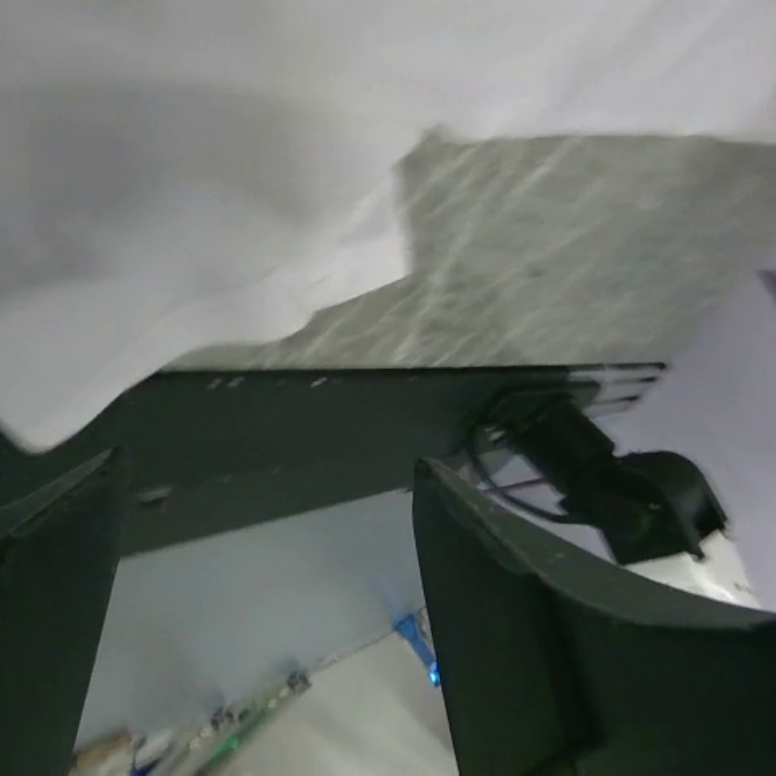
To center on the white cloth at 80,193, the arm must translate left.
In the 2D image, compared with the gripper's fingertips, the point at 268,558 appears lower.
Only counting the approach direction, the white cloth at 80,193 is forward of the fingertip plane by 67 mm.
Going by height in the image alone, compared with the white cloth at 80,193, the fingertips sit lower.
